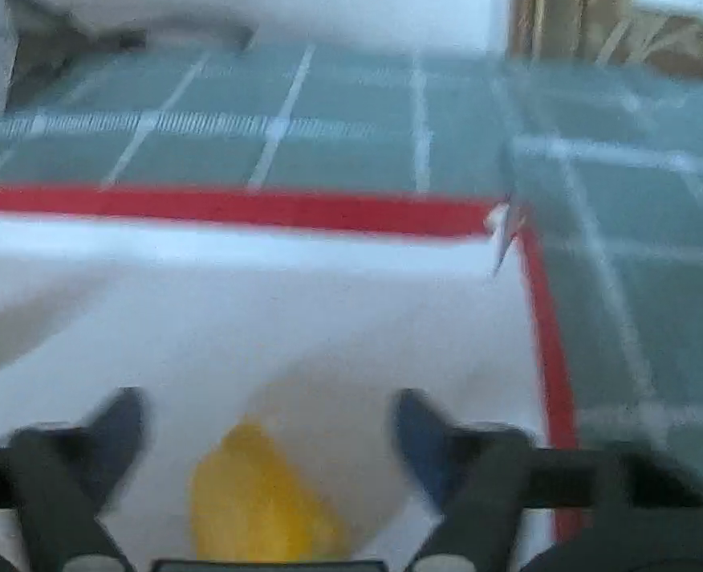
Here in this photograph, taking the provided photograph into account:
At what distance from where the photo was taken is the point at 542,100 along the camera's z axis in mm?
424

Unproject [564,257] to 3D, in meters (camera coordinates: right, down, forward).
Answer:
(0.103, -0.013, 0.277)

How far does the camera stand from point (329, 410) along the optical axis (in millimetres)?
202

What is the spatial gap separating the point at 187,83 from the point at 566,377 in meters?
0.38

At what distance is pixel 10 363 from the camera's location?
210mm

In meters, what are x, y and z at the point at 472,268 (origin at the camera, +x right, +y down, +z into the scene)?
(0.051, -0.007, 0.251)

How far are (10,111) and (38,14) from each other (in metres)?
0.09

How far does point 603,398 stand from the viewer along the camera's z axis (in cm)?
21.1

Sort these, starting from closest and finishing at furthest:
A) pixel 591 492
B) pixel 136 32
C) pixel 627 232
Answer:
pixel 591 492
pixel 627 232
pixel 136 32

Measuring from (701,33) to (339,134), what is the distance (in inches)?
18.02

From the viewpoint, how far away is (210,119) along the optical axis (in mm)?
385

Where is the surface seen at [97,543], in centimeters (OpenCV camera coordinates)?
(-2.8, 3.0, 6.0)

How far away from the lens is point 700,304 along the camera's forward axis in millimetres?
251

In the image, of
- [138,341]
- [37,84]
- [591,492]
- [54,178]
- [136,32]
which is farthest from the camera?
[136,32]

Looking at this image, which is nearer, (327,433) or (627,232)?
(327,433)

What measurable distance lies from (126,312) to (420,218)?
0.13 meters

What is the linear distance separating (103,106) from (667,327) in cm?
39.7

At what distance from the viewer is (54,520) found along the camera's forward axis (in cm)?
6.2

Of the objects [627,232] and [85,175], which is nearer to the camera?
[627,232]

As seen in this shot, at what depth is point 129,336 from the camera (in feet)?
0.74

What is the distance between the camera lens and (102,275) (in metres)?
0.25

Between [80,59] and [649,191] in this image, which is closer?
[649,191]

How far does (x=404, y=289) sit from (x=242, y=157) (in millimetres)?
151
